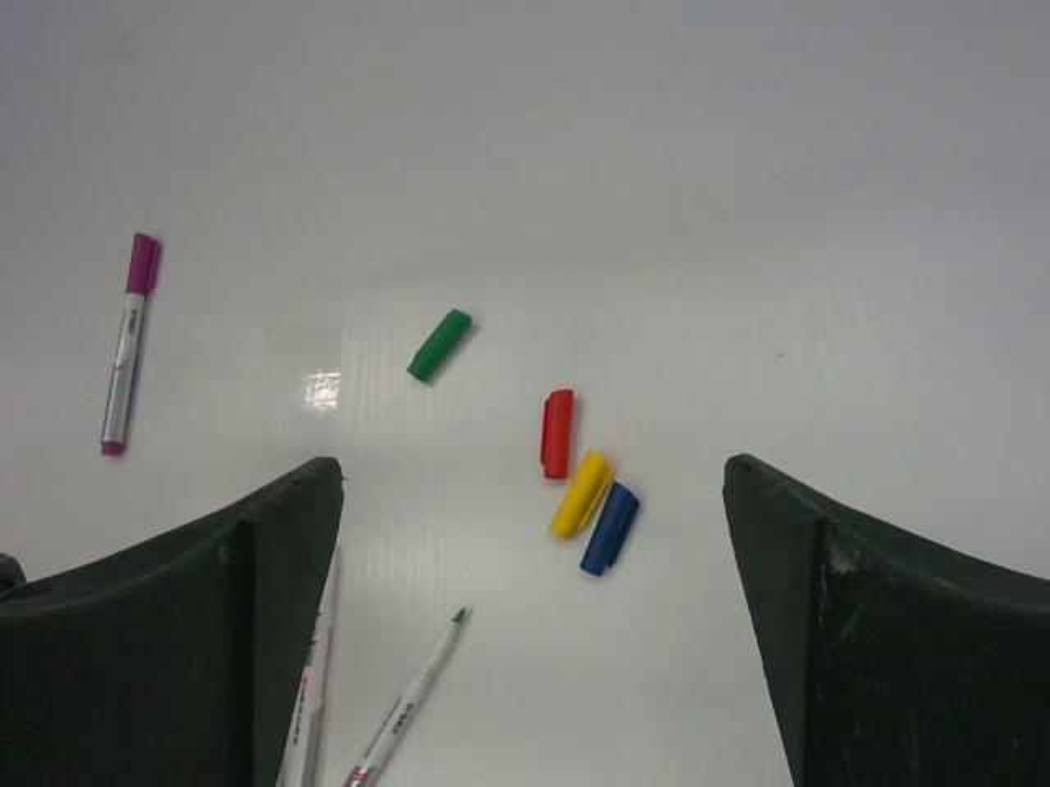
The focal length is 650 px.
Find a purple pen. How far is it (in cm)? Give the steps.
Position in the image: (123, 345)
Endpoints: (112, 457), (149, 235)
Apparent span = √((149 − 112)² + (457 − 235)²) = 225 px
Actual span ≈ 14.0 cm
Distance from the camera = focal length × actual span / apparent span = 650 × 14.0 / 225 = 40.4 cm
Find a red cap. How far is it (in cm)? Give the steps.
Position in the image: (558, 433)
Endpoints: (553, 479), (560, 390)
Apparent span = √((560 − 553)² + (479 − 390)²) = 89 px
Actual span ≈ 4.2 cm
Distance from the camera = focal length × actual span / apparent span = 650 × 4.2 / 89 = 30.7 cm
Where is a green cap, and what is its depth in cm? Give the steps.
Position in the image: (438, 345)
Endpoints: (414, 378), (465, 312)
Apparent span = √((465 − 414)² + (378 − 312)²) = 83 px
Actual span ≈ 4.3 cm
Distance from the camera = focal length × actual span / apparent span = 650 × 4.3 / 83 = 33.7 cm
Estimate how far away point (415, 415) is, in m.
0.331
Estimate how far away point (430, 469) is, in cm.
32.2
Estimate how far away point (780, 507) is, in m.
0.115
